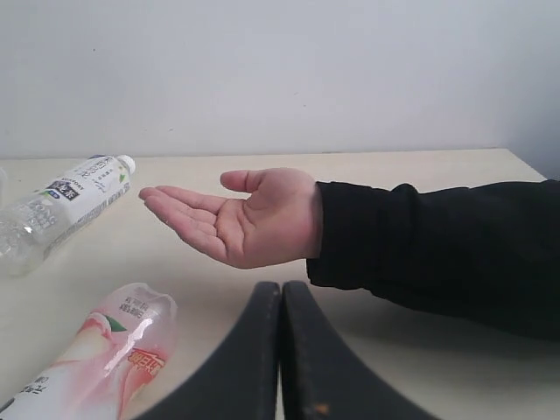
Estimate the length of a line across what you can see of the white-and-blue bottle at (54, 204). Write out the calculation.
Actual size ≈ 5.6 cm
Edge pixels: (42, 189), (77, 230)
Apparent size = √((77 − 42)² + (230 − 189)²) = 54 px
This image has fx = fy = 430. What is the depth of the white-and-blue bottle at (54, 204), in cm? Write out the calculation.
Depth = focal length × actual size ÷ apparent size = 430 × 5.6 ÷ 54 = 44.6 cm
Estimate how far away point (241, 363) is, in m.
0.077
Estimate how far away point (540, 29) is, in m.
0.594
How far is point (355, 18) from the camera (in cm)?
57.5
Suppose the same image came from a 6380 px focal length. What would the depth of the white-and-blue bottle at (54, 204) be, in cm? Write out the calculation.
Depth = focal length × actual size ÷ apparent size = 6380 × 5.6 ÷ 54 = 661.6 cm
